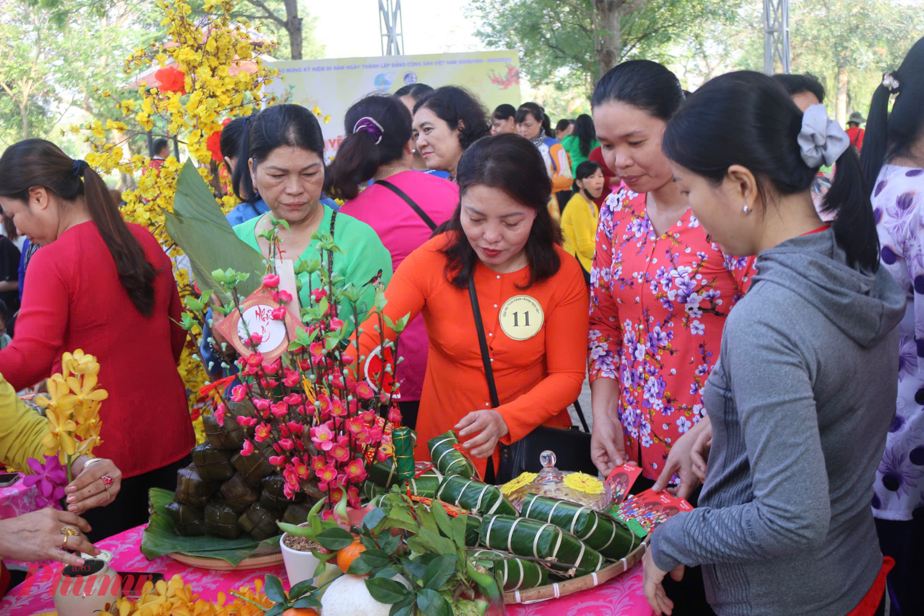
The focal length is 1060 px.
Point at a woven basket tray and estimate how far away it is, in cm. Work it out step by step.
Position in the image: (577, 582)
Endpoints: (505, 602), (646, 548)
Size in the image = √((646 − 505)² + (602 − 548)²) = 151 px
True size ≈ 22.1 cm
Distance from the camera = focal length × true size / size in the image = 1060 × 22.1 / 151 = 155.1 cm
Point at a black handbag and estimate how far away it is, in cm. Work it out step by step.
Position in the image: (538, 436)
Endpoints: (468, 279), (561, 470)
Size in the image = √((561 − 468)² + (470 − 279)²) = 212 px
True size ≈ 41.1 cm
Distance from the camera = focal length × true size / size in the image = 1060 × 41.1 / 212 = 205.5 cm
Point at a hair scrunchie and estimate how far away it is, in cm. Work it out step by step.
Position in the image: (820, 138)
Endpoints: (814, 105), (828, 165)
Size in the image = √((828 − 814)² + (165 − 105)²) = 62 px
True size ≈ 8.2 cm
Distance from the camera = focal length × true size / size in the image = 1060 × 8.2 / 62 = 140.2 cm
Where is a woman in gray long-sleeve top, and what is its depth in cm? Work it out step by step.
Position in the image: (785, 364)
Endpoints: (770, 80), (793, 612)
Size in the image = √((793 − 770)² + (612 − 80)²) = 532 px
True size ≈ 72.0 cm
Distance from the camera = focal length × true size / size in the image = 1060 × 72.0 / 532 = 143.5 cm
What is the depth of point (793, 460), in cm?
134.2
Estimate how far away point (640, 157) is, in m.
1.94
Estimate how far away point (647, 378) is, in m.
2.02
